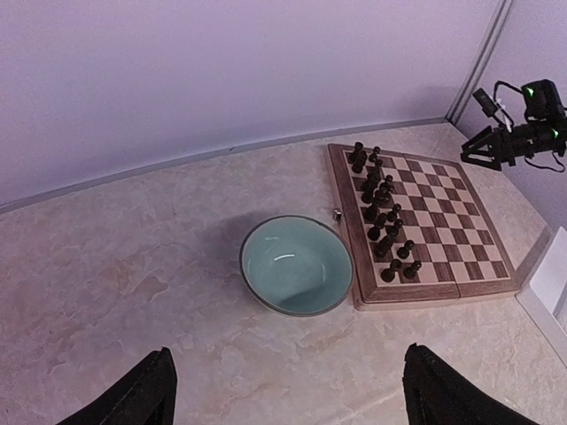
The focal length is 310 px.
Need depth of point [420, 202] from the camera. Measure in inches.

The camera is 18.1 inches from point [420, 202].

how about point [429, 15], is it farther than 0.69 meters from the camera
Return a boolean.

false

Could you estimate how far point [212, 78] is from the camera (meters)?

Depth: 0.428 meters.

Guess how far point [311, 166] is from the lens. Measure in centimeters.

51.3 centimeters.

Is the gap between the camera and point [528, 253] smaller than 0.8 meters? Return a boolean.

true

